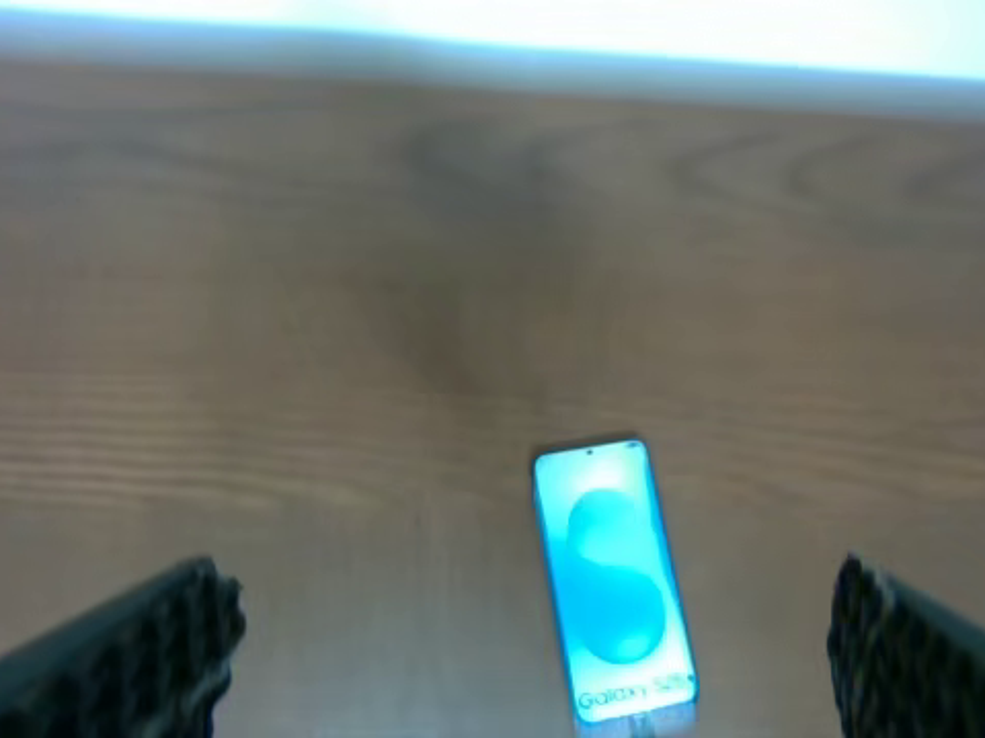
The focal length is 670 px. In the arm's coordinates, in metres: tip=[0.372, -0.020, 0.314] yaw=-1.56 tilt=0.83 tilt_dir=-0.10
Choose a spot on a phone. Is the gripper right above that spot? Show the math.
Phone: pixel (628, 659)
Where the gripper would land: (470, 618)
Offset right in the picture ≈ 0.091 m
Offset up in the picture ≈ -0.021 m
Picture right, in the arm's axes = (cos(yaw), sin(yaw)) = (cos(-1.56), sin(-1.56)) = (0.011, -1.000)
Picture up, in the arm's axes = (-sin(yaw), cos(yaw)) = (1.000, 0.011)
Move = offset right × picture right + offset up × picture up = 0.091 × (0.011, -1.000) + (-0.021) × (1.000, 0.011) = (-0.020, -0.091) m
New position = tip + move = (0.372, -0.020) + (-0.020, -0.091) = (0.352, -0.111) m
Length of the move = √((-0.020)² + (-0.091)²) = 0.093 m
Lined up (within 0.02 m)? 0.093 ≥ 0.02, so no
